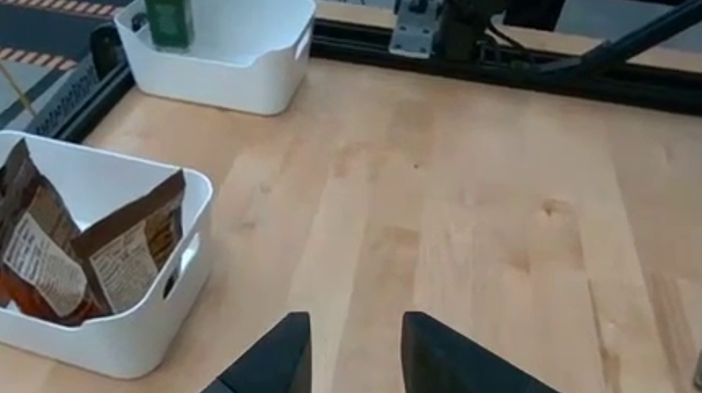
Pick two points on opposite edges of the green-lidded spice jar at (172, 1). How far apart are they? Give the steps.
Physical span ~ 4.6 cm
Edges: (146, 3), (190, 0)
Span in pixels = sqrt((190 - 146)**2 + (3 - 0)**2) = 44 px
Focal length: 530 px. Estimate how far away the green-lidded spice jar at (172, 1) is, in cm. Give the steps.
Depth = focal length * physical span / span in pixels = 530 * 4.6 / 44 = 55.4 cm
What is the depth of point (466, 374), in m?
0.075
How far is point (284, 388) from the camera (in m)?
0.071
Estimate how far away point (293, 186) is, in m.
0.502
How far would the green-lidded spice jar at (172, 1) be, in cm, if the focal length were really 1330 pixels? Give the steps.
Depth = focal length * physical span / span in pixels = 1330 * 4.6 / 44 = 139.0 cm
